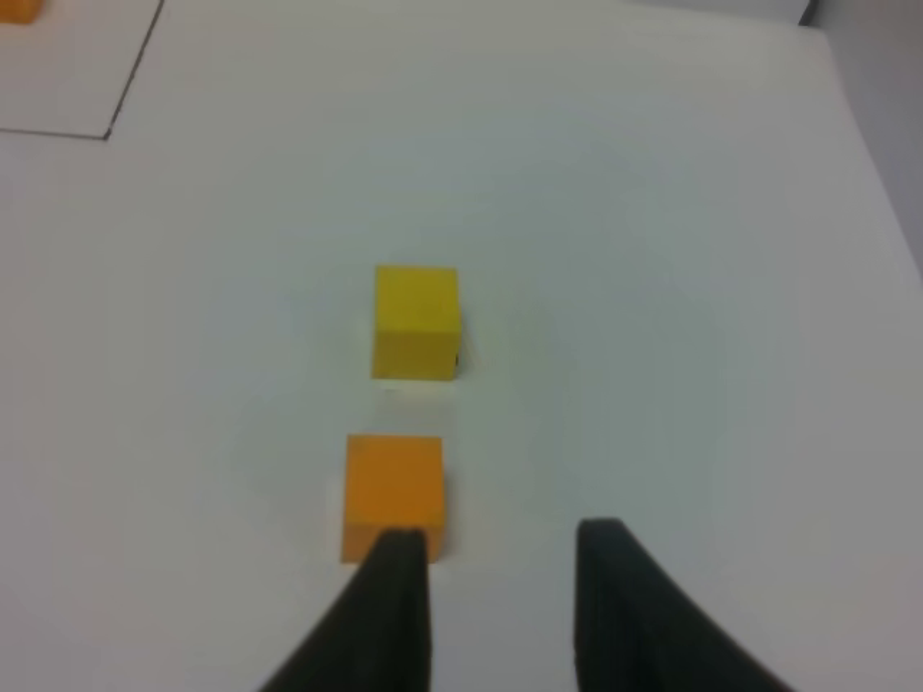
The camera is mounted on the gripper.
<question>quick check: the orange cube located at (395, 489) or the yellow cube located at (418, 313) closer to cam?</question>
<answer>The nearer one is the orange cube.</answer>
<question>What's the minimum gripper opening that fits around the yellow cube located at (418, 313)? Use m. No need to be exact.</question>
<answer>Just about 0.04 meters.</answer>
